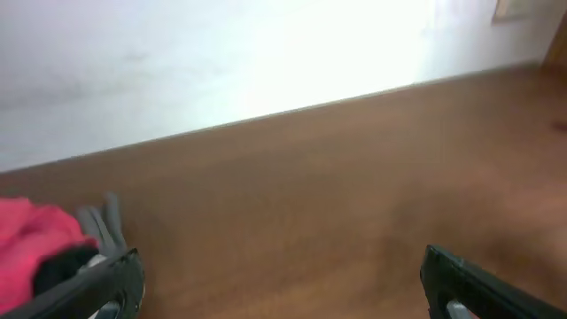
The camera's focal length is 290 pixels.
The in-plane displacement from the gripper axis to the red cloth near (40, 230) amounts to 21.8cm to the left and 9.6cm down.
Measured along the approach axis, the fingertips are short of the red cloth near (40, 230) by 12.9cm.
